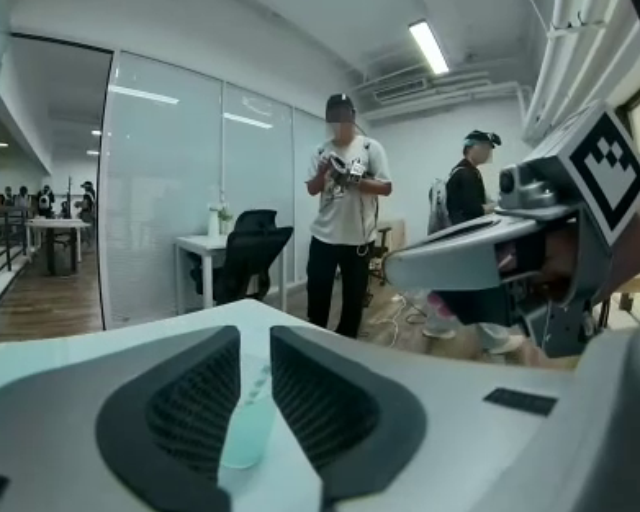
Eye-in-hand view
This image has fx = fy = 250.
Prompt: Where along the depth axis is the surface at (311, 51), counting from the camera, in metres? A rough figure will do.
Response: 3.0

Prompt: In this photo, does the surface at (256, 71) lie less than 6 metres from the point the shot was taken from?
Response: Yes.

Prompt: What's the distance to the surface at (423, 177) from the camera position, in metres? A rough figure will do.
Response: 4.4

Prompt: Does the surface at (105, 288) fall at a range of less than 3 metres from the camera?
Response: Yes.

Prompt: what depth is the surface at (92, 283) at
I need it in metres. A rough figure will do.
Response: 2.2

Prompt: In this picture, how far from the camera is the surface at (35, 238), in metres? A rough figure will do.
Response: 2.2

